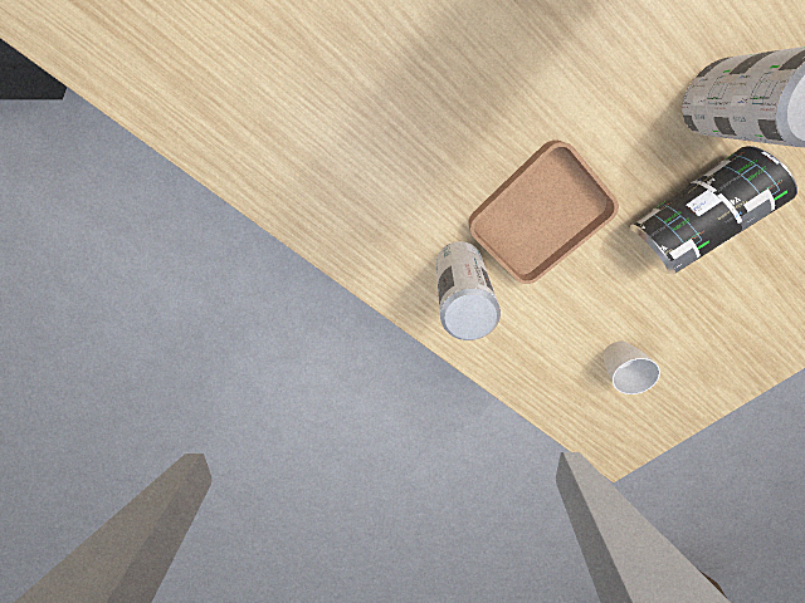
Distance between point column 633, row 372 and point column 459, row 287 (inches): 12.1
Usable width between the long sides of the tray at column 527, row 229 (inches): 3.8
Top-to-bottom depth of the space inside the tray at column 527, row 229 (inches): 0.8
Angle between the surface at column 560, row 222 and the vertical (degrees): 90
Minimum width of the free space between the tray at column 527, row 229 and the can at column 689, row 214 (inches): 0.8
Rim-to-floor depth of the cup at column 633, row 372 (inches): 1.6
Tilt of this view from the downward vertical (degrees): 27
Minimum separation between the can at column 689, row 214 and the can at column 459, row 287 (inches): 6.0
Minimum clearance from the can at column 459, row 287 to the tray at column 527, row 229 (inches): 0.3
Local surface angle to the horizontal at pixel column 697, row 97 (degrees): 90
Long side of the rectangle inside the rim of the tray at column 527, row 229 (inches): 4.7
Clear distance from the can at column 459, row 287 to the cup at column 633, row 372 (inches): 7.6
